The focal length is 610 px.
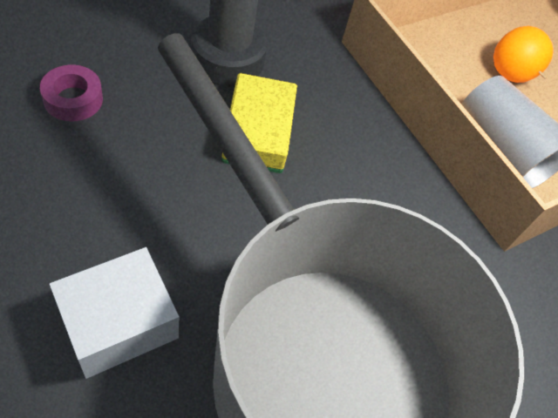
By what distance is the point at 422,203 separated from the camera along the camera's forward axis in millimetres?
595

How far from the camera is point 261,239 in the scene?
41.8cm

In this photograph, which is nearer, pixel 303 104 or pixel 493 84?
pixel 493 84

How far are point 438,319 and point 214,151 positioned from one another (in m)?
0.260

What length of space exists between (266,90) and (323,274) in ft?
0.642

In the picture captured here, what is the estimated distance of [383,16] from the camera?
24.38 inches

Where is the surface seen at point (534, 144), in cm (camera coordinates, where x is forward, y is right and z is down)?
(56.0, 23.5, -6.0)

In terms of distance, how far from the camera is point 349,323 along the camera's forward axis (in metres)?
0.511

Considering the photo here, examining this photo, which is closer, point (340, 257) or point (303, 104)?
point (340, 257)

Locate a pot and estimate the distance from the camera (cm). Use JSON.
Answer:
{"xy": [350, 302], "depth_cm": 52.2}

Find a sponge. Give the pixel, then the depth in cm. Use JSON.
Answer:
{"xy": [265, 117], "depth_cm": 58.2}

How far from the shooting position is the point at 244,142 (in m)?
0.442

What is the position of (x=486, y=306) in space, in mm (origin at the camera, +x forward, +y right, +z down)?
(436, 148, 70)

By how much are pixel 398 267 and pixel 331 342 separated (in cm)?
8.3

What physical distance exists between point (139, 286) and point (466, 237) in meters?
0.313

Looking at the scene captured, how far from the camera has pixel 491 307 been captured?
0.430 metres

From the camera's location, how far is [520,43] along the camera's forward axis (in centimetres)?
65.6

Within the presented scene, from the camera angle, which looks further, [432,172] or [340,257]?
[432,172]

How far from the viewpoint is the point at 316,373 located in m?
0.484
